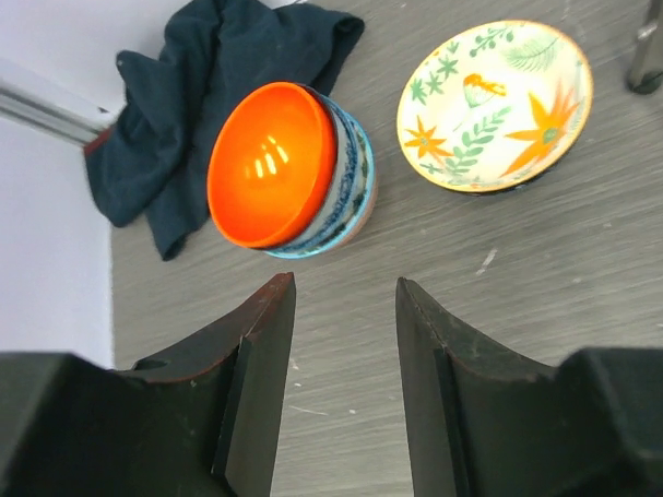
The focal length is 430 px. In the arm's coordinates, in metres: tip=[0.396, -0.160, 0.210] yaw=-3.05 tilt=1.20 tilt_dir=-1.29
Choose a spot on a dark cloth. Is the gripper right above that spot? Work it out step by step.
Dark cloth: at (229, 44)
Where the gripper would land: (461, 324)
Error right in the picture ≈ -0.201 m
Error up in the picture ≈ 0.281 m
Picture right, in the arm's axes = (cos(yaw), sin(yaw)) = (cos(-3.05), sin(-3.05)) = (-0.996, -0.091)
Picture up, in the arm's axes = (-sin(yaw), cos(yaw)) = (0.091, -0.996)
Move = error right · picture right + error up · picture up = -0.201 · (-0.996, -0.091) + 0.281 · (0.091, -0.996) = (0.226, -0.262) m
Target = tip + move = (0.396, -0.160) + (0.226, -0.262) = (0.622, -0.422) m
Length of the move = √(0.226² + (-0.262)²) = 0.346 m
Lined up (within 0.02 m)? 0.346 ≥ 0.02, so no
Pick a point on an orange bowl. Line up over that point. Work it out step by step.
Orange bowl: at (275, 152)
Where the gripper would land: (461, 324)
Error right in the picture ≈ -0.105 m
Error up in the picture ≈ 0.119 m
Picture right, in the arm's axes = (cos(yaw), sin(yaw)) = (cos(-3.05), sin(-3.05)) = (-0.996, -0.091)
Picture up, in the arm's axes = (-sin(yaw), cos(yaw)) = (0.091, -0.996)
Move = error right · picture right + error up · picture up = -0.105 · (-0.996, -0.091) + 0.119 · (0.091, -0.996) = (0.115, -0.109) m
Target = tip + move = (0.396, -0.160) + (0.115, -0.109) = (0.511, -0.269) m
Length of the move = √(0.115² + (-0.109)²) = 0.158 m
Lined up to begin with (within 0.02 m)? 0.158 ≥ 0.02, so no
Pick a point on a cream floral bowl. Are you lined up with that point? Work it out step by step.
Cream floral bowl: at (496, 104)
Where the gripper would land: (461, 324)
Error right in the picture ≈ 0.043 m
Error up in the picture ≈ 0.157 m
Picture right, in the arm's axes = (cos(yaw), sin(yaw)) = (cos(-3.05), sin(-3.05)) = (-0.996, -0.091)
Picture up, in the arm's axes = (-sin(yaw), cos(yaw)) = (0.091, -0.996)
Move = error right · picture right + error up · picture up = 0.043 · (-0.996, -0.091) + 0.157 · (0.091, -0.996) = (-0.029, -0.160) m
Target = tip + move = (0.396, -0.160) + (-0.029, -0.160) = (0.367, -0.320) m
Length of the move = √((-0.029)² + (-0.160)²) = 0.163 m
Lined up (within 0.02 m)? 0.163 ≥ 0.02, so no
